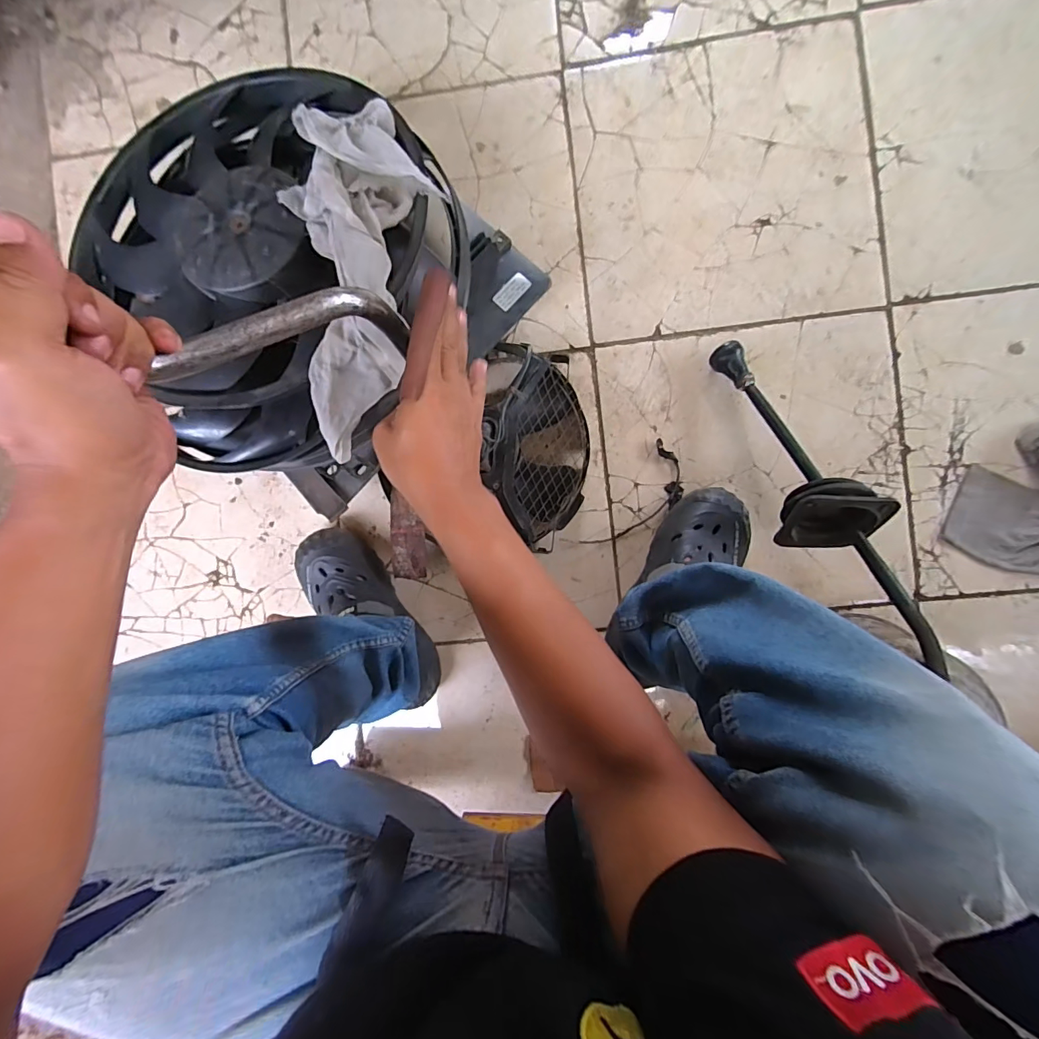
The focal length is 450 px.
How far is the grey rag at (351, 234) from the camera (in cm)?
44.0
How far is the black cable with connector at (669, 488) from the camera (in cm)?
65.3
